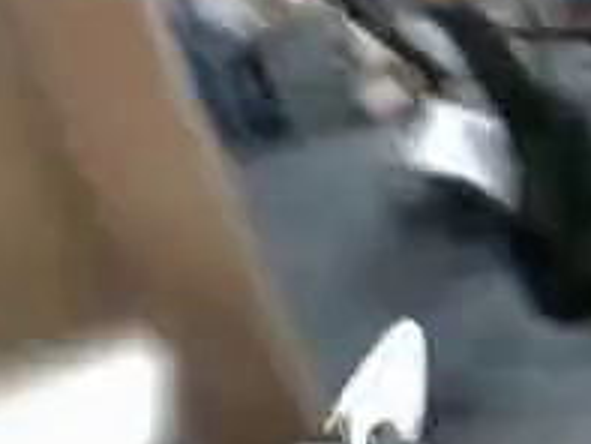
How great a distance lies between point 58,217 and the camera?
1.411 m

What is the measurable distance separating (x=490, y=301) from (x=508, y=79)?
4.876 ft

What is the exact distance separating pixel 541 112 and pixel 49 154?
86.9 cm

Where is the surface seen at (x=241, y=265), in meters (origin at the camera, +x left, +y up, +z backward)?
(0.061, -0.049, -1.129)

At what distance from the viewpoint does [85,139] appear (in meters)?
1.327

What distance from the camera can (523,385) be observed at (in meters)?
2.542

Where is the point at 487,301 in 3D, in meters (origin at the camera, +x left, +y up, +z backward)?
(-0.617, -0.255, -3.168)

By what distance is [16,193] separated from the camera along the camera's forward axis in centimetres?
140.4

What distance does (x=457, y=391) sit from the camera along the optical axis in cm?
264.2

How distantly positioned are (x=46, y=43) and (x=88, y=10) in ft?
0.572

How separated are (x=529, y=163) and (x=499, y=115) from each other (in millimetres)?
108

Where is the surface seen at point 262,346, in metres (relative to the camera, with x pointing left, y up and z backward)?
(0.038, -0.147, -1.173)

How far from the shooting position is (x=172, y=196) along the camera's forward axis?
3.860 feet

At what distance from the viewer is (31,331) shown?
4.722 feet

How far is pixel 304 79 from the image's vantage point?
6691 mm

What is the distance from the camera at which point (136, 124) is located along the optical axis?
3.830 feet
